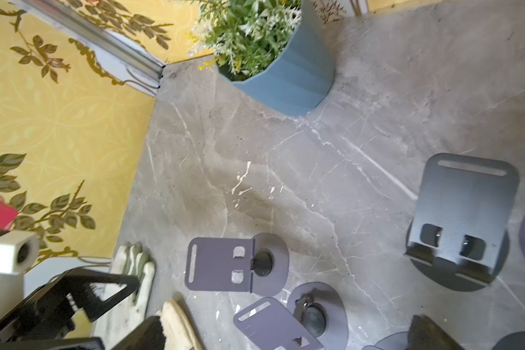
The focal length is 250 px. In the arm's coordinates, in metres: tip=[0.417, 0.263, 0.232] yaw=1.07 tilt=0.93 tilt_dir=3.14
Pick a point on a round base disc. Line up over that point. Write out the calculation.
Round base disc: at (327, 301)
Spot straight below the gripper: (394, 295)
Offset right in the picture ≈ -0.078 m
Offset up in the picture ≈ -0.010 m
Picture right, in the arm's axes = (cos(yaw), sin(yaw)) = (cos(1.07), sin(1.07)) = (0.480, 0.877)
Picture up, in the arm's axes = (-sin(yaw), cos(yaw)) = (-0.877, 0.480)
Move = offset right * picture right + offset up * picture up = -0.078 * (0.480, 0.877) + (-0.010) * (-0.877, 0.480) = (-0.029, -0.073) m
Goal = tip + move = (0.417, 0.263) + (-0.029, -0.073) = (0.388, 0.190) m
Distance to move = sqrt((-0.029)^2 + (-0.073)^2) = 0.079 m
Lined up before the move (within 0.02 m)? 0.079 >= 0.02, so no
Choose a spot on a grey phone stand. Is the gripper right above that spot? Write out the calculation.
Grey phone stand: at (458, 241)
Spot straight below the gripper: (394, 295)
Offset right in the picture ≈ 0.063 m
Offset up in the picture ≈ 0.043 m
Picture right, in the arm's axes = (cos(yaw), sin(yaw)) = (cos(1.07), sin(1.07)) = (0.480, 0.877)
Picture up, in the arm's axes = (-sin(yaw), cos(yaw)) = (-0.877, 0.480)
Move = offset right * picture right + offset up * picture up = 0.063 * (0.480, 0.877) + 0.043 * (-0.877, 0.480) = (-0.007, 0.076) m
Goal = tip + move = (0.417, 0.263) + (-0.007, 0.076) = (0.410, 0.339) m
Distance to move = sqrt((-0.007)^2 + 0.076^2) = 0.076 m
Lined up (within 0.02 m)? 0.076 >= 0.02, so no
